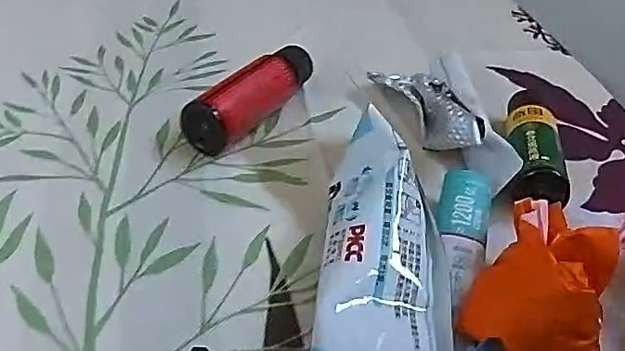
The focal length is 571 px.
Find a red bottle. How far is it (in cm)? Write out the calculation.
Pixel: (243, 100)
Endpoints: (231, 74), (264, 123)
Span in pixels = sqrt((264 - 231)**2 + (123 - 74)**2) = 59 px
Physical span ~ 2.4 cm
Depth = focal length * physical span / span in pixels = 571 * 2.4 / 59 = 23.2 cm
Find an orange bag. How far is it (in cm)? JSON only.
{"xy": [540, 292], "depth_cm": 14.9}
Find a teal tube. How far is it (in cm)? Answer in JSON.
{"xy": [462, 217], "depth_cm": 19.3}
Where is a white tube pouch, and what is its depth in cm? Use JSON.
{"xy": [384, 281], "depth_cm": 15.4}
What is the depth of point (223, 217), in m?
0.20
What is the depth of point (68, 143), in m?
0.21
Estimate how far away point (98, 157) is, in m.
0.21
